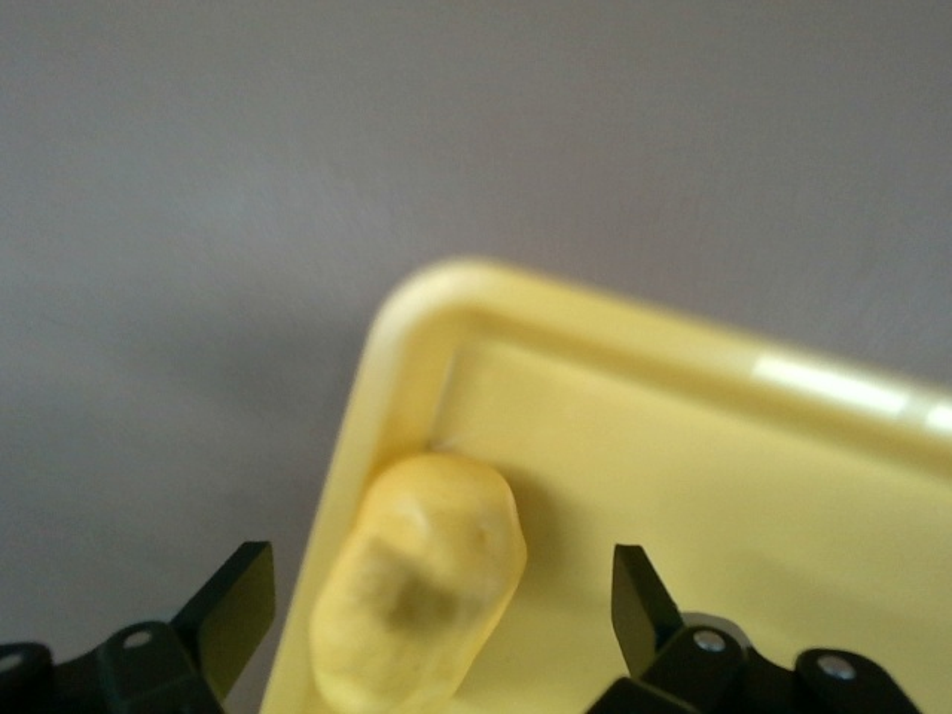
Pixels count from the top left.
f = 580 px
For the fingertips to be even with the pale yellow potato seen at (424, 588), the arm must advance 3 cm.
